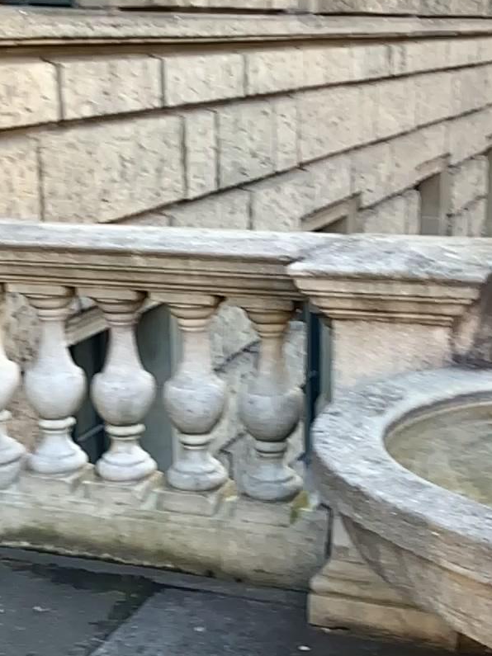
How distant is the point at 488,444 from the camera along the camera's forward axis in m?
3.74

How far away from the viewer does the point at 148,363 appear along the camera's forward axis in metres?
4.12

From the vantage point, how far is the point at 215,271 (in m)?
3.87

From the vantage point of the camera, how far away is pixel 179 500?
4.14 m

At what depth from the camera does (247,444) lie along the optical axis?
13.3ft

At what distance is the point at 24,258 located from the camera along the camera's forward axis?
4089 millimetres

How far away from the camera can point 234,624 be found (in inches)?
149
